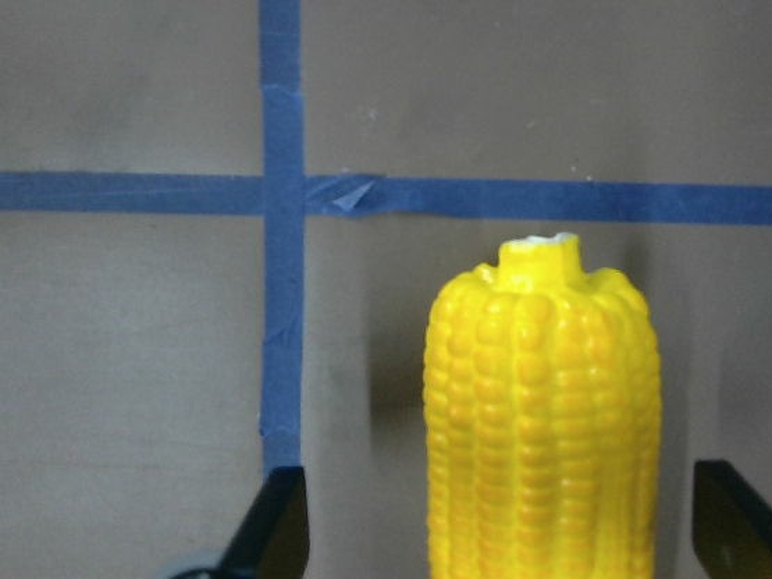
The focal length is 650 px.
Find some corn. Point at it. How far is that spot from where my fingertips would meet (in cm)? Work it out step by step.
Where the fingertips would meet: pixel (495, 479), depth: about 16.0 cm
Corn: pixel (543, 397), depth: about 12.4 cm
Forward = object depth - fingertip depth = 12.4 - 16.0 = -3.6 cm
Right of the fingertips: about 0.6 cm
Down from the fingertips: about -2.9 cm
Straight-line distance = sqrt(forward^2 + right^2 + down^2) = sqrt((-3.6)^2 + 0.6^2 + (-2.9)^2) = 4.7 cm
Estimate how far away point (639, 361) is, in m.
0.131
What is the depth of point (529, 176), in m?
0.161
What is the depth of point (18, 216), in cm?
16.1
